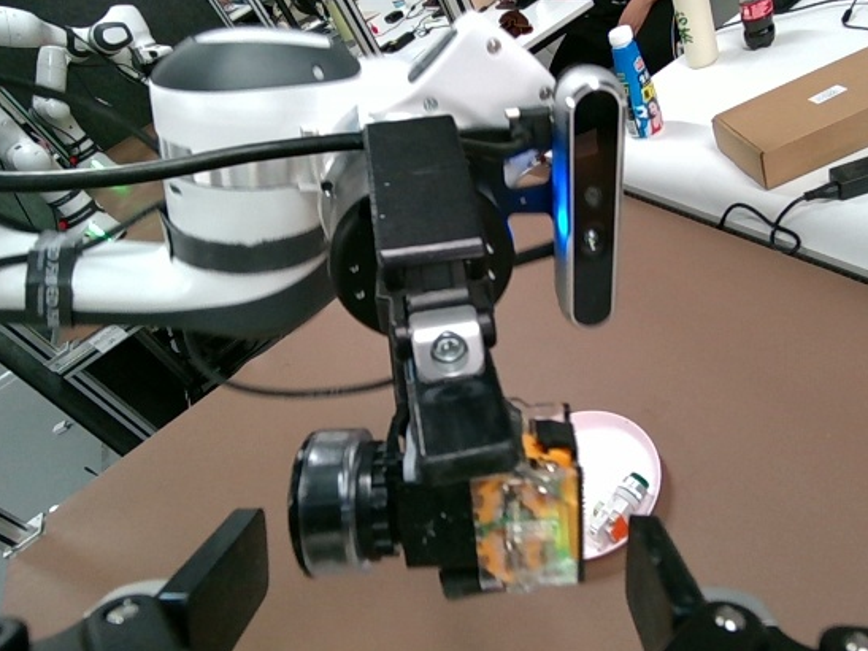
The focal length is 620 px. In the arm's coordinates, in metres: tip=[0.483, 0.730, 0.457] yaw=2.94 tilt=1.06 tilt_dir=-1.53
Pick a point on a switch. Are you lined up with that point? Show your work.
Switch: at (529, 532)
Spot straight below the gripper: (515, 599)
Error right in the picture ≈ 0.011 m
Error up in the picture ≈ 0.012 m
Picture right, in the arm's axes = (cos(yaw), sin(yaw)) = (cos(2.94), sin(2.94)) = (-0.980, 0.200)
Picture up, in the arm's axes = (-sin(yaw), cos(yaw)) = (-0.200, -0.980)
Move = error right × picture right + error up × picture up = 0.011 × (-0.980, 0.200) + 0.012 × (-0.200, -0.980) = (-0.013, -0.010) m
Goal = tip + move = (0.483, 0.730) + (-0.013, -0.010) = (0.470, 0.720) m
Distance to move = √((-0.013)² + (-0.010)²) = 0.016 m
Lined up (within 0.02 m)? 0.016 < 0.02, so yes
